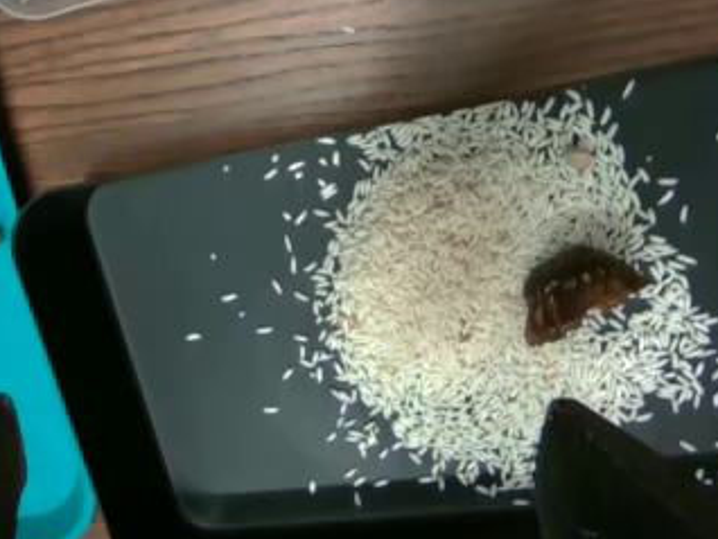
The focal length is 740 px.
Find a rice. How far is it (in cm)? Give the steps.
Position in the image: (475, 201)
Opposite edges: (338, 361), (647, 211)
Apparent span = √((647 − 338)² + (361 − 211)²) = 343 px
Real span ≈ 12.9 cm
Depth = focal length × real span ÷ apparent span = 740 × 12.9 ÷ 343 = 27.8 cm
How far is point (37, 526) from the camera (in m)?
0.35
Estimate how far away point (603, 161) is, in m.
0.26
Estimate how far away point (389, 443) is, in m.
0.30
